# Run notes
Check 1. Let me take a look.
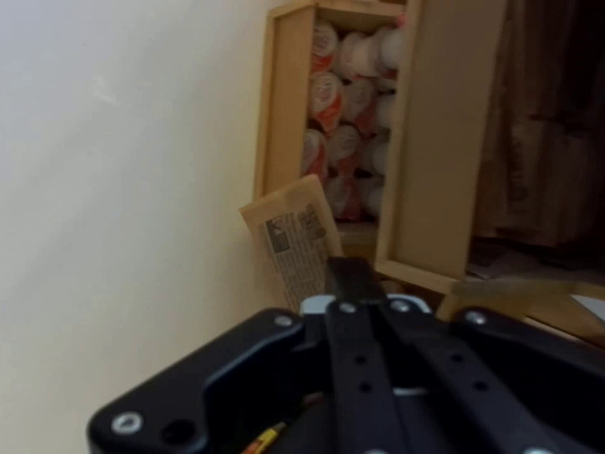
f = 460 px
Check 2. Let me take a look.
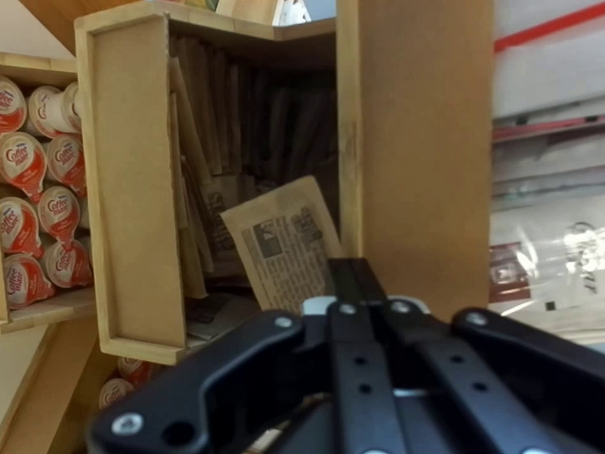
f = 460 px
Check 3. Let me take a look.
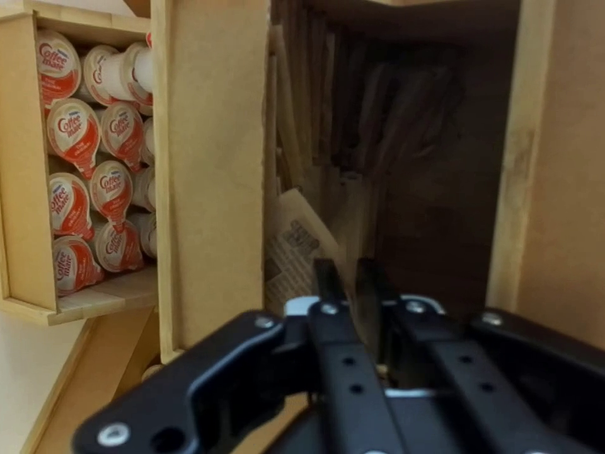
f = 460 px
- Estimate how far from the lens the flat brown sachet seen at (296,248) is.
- The flat brown sachet seen at (296,248) sits 19.1 cm from the camera.
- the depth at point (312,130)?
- Along the camera's viewing axis, point (312,130) is 20.9 cm out.
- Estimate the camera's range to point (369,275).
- The scene depth at point (369,275) is 15.4 cm.
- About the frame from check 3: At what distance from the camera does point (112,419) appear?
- Point (112,419) appears at a camera distance of 8.4 cm.
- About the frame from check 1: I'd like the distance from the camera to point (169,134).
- The scene depth at point (169,134) is 30.8 cm.
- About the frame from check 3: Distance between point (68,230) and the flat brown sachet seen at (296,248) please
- The distance of point (68,230) from the flat brown sachet seen at (296,248) is about 15.2 cm.
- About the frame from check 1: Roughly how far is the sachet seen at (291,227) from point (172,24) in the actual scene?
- From the sachet seen at (291,227) to point (172,24) it is 18.9 cm.
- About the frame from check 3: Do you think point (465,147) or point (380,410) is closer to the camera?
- Point (465,147) and point (380,410) differ in depth, and the closer of them is point (380,410).
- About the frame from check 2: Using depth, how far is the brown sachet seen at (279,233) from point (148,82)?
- The vector from the brown sachet seen at (279,233) to point (148,82) has a length of 9.2 cm.
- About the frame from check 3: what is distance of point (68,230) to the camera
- The distance from the camera to point (68,230) comes out to 26.2 cm.
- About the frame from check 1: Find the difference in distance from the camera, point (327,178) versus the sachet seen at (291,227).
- Taking the sachet seen at (291,227) as the reference, point (327,178) is farther away by 18.1 cm.
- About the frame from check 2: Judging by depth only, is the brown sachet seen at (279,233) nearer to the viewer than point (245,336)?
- no
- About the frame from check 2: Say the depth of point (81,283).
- Looking through the camera, point (81,283) is about 33.4 cm away.
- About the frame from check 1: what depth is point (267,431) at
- The camera is separated from point (267,431) by 11.4 cm.
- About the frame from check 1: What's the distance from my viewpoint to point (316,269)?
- The camera is separated from point (316,269) by 18.4 cm.
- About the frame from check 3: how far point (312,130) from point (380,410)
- A string stretched from point (312,130) to point (380,410) would measure 14.8 cm.
